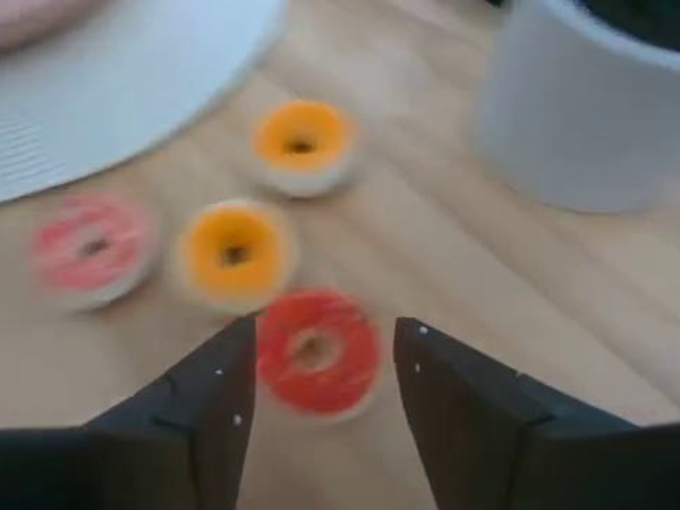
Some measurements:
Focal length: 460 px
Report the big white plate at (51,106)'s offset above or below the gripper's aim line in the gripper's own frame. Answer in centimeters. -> up 5 centimeters
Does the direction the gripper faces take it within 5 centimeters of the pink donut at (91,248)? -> no
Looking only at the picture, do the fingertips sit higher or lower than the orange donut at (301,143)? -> lower
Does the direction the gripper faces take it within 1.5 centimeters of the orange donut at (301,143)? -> no
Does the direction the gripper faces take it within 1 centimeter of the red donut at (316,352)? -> no
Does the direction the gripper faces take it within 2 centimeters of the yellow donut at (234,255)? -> no
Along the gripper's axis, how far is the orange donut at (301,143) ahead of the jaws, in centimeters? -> about 11 centimeters
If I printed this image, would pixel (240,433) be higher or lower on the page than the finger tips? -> lower
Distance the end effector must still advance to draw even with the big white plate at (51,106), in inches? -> about 6 inches
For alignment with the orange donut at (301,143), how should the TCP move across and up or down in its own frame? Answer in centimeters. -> left 1 centimeter and up 3 centimeters
